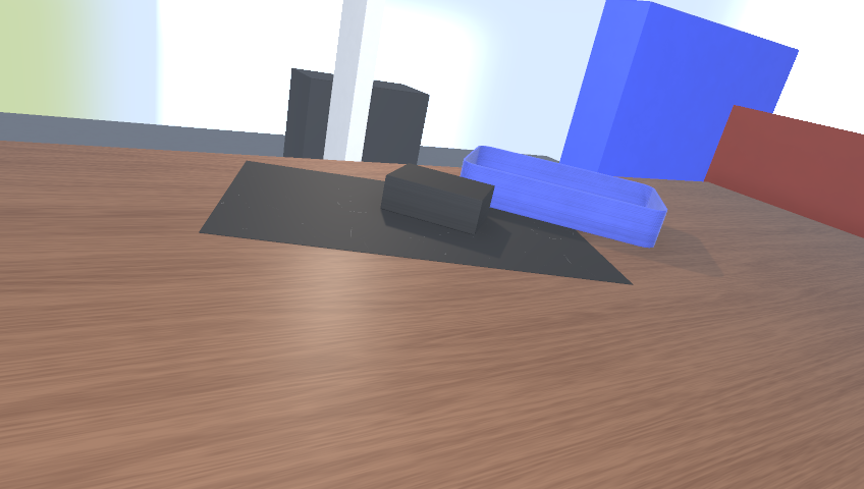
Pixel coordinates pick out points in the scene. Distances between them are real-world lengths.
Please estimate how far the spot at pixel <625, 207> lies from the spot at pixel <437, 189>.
approximately 279 mm
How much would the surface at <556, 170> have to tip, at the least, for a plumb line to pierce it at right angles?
approximately 90°
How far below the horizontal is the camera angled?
approximately 21°
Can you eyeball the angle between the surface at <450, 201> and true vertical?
approximately 0°
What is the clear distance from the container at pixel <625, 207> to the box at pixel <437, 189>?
approximately 50 mm
